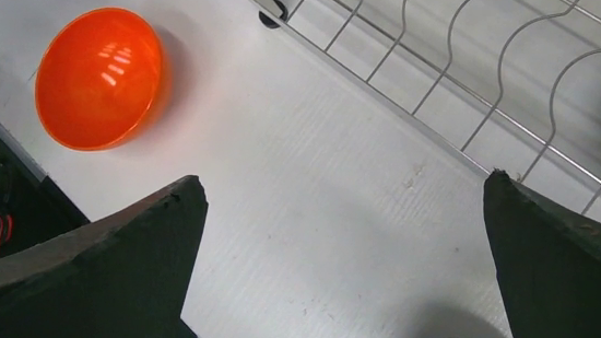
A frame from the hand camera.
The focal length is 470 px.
Sideways distance, fingertips to the orange bowl @ (95, 80)? Give it in cm. No need to be exact.
21 to the left
How far does the hand have to reach forward to get level with the orange bowl @ (95, 80)? Give it in cm. No need to be exact.
19
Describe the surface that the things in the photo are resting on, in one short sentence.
They are on a smooth, pale grey surface with a few scuffs and marks.
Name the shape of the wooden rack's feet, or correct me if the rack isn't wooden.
The rack is metal wire, not wooden.
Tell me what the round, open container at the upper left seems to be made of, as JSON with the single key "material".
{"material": "plastic"}
